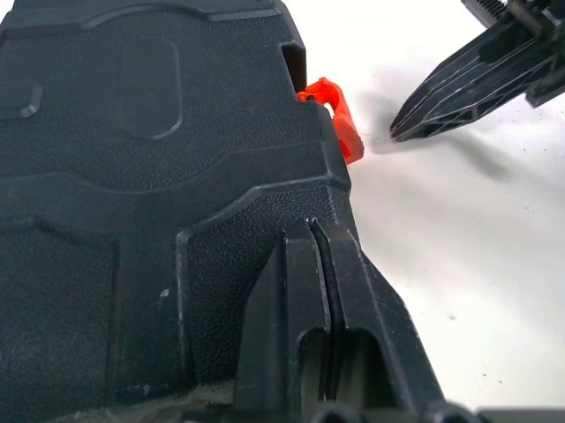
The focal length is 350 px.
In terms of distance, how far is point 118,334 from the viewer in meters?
0.082

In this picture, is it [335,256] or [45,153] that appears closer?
[335,256]

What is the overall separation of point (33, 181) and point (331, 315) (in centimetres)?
9.7

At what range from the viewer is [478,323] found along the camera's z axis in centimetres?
14.4

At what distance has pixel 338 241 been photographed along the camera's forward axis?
0.080 meters

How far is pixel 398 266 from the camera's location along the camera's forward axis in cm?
15.7

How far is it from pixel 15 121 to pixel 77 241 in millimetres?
57

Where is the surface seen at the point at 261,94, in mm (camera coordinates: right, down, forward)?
(-7, -43, 126)

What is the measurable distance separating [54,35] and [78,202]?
0.279 ft

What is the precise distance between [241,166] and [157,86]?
0.048 metres

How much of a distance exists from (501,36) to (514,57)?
12mm

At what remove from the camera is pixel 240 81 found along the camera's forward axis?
129 mm

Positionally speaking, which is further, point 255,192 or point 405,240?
point 405,240

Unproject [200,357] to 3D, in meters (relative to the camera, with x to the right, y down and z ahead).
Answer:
(-0.019, 0.033, 0.080)

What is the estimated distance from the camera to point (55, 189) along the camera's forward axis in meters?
0.102

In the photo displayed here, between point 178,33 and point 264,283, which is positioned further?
point 178,33

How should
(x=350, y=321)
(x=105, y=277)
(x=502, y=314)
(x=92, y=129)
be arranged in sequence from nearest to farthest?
(x=350, y=321) < (x=105, y=277) < (x=92, y=129) < (x=502, y=314)

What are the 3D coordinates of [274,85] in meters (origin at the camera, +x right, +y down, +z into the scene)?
(-0.003, -0.047, 0.128)

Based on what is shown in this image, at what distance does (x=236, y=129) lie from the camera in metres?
0.118

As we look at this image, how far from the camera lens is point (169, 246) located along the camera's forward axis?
9.4 centimetres

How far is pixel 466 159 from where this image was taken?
190 mm

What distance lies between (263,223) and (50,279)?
57 millimetres

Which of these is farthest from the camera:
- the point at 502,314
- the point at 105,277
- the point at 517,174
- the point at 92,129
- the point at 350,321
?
the point at 517,174
